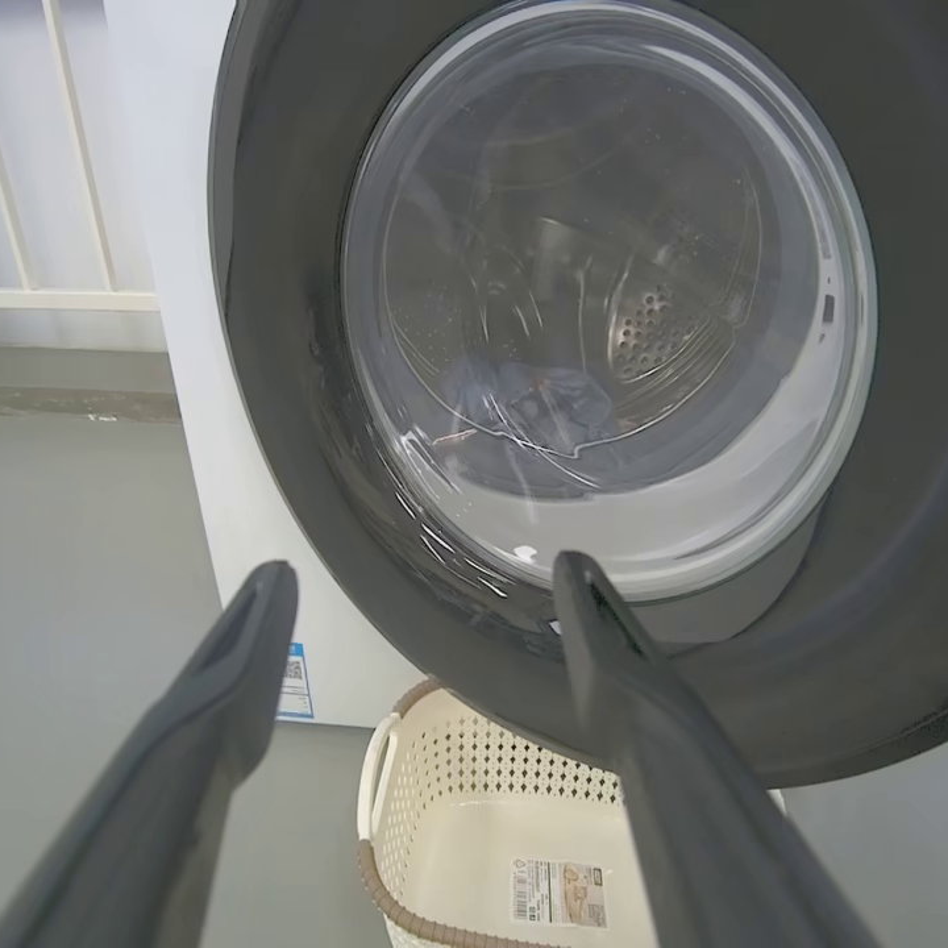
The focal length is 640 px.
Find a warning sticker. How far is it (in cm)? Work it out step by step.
Location: (553, 886)
Edges: (513, 889), (603, 896)
Size in pixels = √((603 − 513)² + (896 − 889)²) = 90 px
Physical size ≈ 7.1 cm
Depth = focal length × physical size / size in pixels = 640 × 7.1 / 90 = 50.5 cm
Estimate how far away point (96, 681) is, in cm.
67.3
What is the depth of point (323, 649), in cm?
57.1
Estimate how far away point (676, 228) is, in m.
0.398
